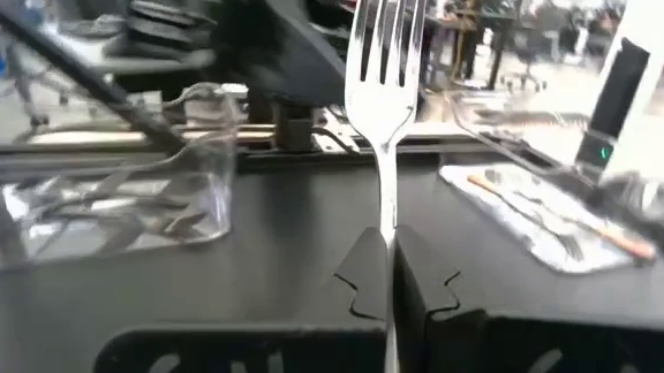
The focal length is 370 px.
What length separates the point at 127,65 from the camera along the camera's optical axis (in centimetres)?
68.9

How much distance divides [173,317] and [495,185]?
39.6cm

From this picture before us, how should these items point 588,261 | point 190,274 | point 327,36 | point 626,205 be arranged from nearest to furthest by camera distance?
point 327,36, point 190,274, point 588,261, point 626,205

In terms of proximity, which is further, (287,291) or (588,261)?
(588,261)

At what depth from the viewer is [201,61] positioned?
0.191 metres

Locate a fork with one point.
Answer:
[386,52]

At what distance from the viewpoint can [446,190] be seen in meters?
0.480

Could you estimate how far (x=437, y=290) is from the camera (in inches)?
2.69

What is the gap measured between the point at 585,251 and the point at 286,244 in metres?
0.298

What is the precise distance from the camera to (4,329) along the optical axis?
25.6cm

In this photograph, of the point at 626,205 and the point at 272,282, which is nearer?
the point at 272,282

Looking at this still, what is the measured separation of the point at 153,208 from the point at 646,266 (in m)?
0.487

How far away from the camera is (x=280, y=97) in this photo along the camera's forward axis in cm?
18.5

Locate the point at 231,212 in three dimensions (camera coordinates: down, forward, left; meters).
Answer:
(0.027, 0.397, 0.106)

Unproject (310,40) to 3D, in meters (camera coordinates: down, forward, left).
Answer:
(-0.065, 0.167, 0.010)

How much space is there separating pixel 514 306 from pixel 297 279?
18.0cm

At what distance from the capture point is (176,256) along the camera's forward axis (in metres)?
0.332

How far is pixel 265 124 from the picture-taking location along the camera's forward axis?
0.536m
